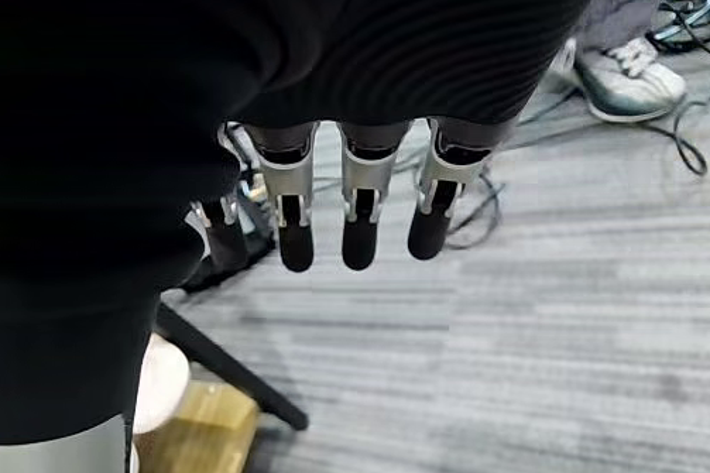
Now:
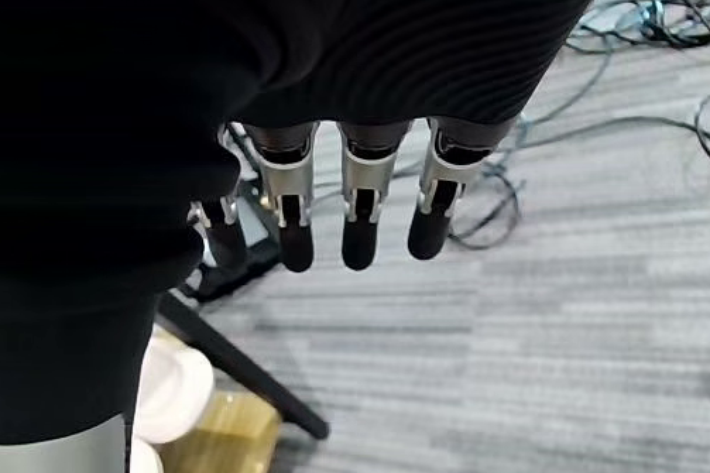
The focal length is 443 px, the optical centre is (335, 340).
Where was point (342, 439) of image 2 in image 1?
[320, 431]
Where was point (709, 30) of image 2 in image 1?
[692, 37]
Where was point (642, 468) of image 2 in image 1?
[600, 464]
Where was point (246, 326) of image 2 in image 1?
[232, 318]
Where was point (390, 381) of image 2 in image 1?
[368, 376]
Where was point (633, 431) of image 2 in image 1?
[593, 429]
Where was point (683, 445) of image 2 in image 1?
[639, 444]
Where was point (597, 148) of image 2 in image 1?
[578, 152]
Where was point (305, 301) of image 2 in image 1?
[290, 295]
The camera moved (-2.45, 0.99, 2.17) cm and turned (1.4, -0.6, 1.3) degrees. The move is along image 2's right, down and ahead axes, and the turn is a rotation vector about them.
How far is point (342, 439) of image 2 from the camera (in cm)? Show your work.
Match in image 1: (320, 431)
Lens distortion: small
With the camera's turn undone = (320, 431) rotated by (-1.4, 0.6, -1.3) degrees = (327, 443)
Parallax in x = 327 - 342 = -15 px
Pixels from centre = 327 - 335 = -8 px
Depth = (focal length * move right - pixels from centre * move ahead) / parallax = (443 * (-2.45) - (-8) * 2.17) / (-15) = (-1085.35 - (-17.36)) / (-15) = -1067.99 / (-15) = 71.2 cm
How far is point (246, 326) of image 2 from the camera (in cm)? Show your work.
Match in image 1: (232, 318)
Lens distortion: small
With the camera's turn undone = (232, 318) rotated by (-1.4, 0.6, -1.3) degrees = (237, 331)
Parallax in x = 237 - 246 = -9 px, too small to triangulate
Depth: about 94.6 cm
